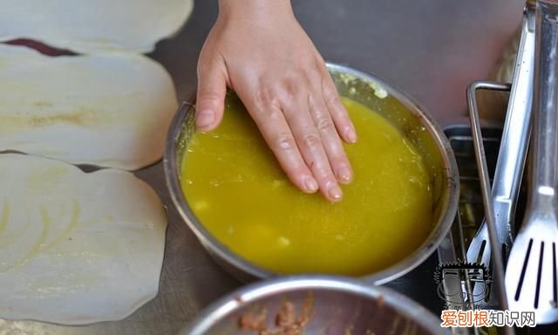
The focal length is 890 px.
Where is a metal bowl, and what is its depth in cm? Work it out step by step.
Location: (381, 105)
Edge pixels: (169, 189), (454, 158)
Size in the image = sqrt((454 - 169)^2 + (189 - 158)^2) = 287 px
True size ≈ 22.6 cm
Depth = focal length * true size / size in the image = 890 * 22.6 / 287 = 70.1 cm
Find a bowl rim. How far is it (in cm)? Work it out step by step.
Location: (372, 276)
Edge pixels: (171, 190), (459, 185)
Size in the image = sqrt((459 - 171)^2 + (190 - 185)^2) = 288 px
True size ≈ 20.6 cm
Depth = focal length * true size / size in the image = 890 * 20.6 / 288 = 63.7 cm
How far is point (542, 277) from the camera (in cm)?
61.5
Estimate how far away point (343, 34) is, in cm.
90.3
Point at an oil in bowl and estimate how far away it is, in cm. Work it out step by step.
Location: (298, 216)
Edge pixels: (181, 183), (431, 215)
Size in the image = sqrt((431 - 181)^2 + (215 - 183)^2) = 252 px
True size ≈ 19.3 cm
Depth = focal length * true size / size in the image = 890 * 19.3 / 252 = 68.2 cm
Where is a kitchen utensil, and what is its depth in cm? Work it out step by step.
Location: (508, 164)
Edge pixels: (482, 305), (532, 7)
Size in the image = sqrt((532 - 482)^2 + (305 - 7)^2) = 302 px
True size ≈ 22.7 cm
Depth = focal length * true size / size in the image = 890 * 22.7 / 302 = 66.9 cm
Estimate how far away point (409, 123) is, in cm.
73.8
